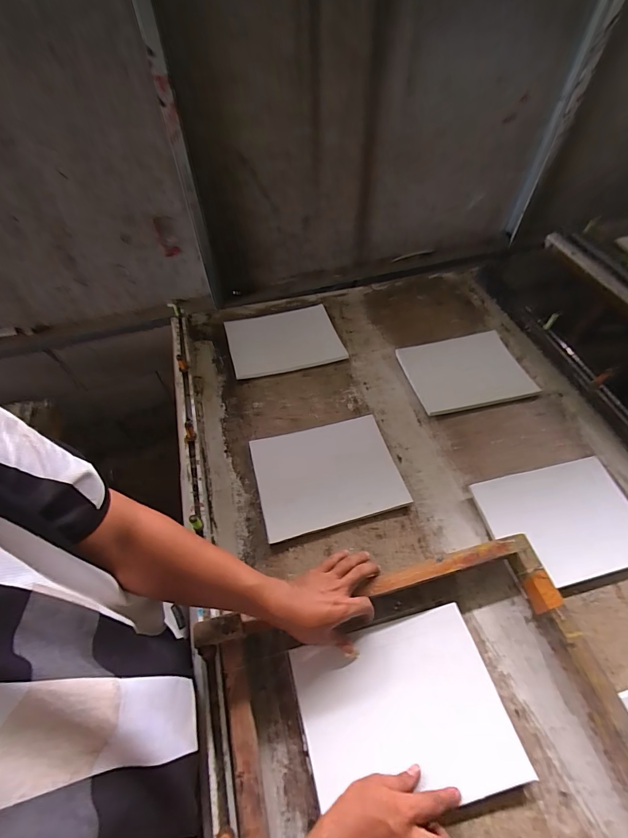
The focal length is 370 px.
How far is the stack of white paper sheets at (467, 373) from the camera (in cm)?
87.3
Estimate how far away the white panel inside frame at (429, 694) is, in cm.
50.3
